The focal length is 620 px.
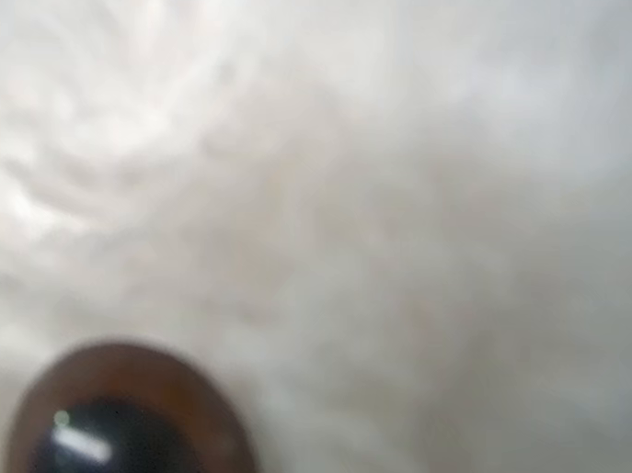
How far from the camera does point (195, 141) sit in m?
0.06

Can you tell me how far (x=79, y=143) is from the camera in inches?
2.35

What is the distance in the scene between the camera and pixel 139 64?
0.200ft

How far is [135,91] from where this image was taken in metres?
0.06

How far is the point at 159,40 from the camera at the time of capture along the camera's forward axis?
2.42 inches

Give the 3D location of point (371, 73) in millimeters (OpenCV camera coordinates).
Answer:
(5, -15, 64)

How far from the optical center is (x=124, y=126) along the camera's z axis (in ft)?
0.20

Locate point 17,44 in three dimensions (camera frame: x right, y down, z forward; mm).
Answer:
(-33, -20, 62)

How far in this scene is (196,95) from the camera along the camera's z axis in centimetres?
6.1

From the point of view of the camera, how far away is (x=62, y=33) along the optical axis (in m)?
0.06

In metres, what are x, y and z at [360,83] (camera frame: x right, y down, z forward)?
(0.004, -0.014, 0.063)

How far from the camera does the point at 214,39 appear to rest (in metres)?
0.06
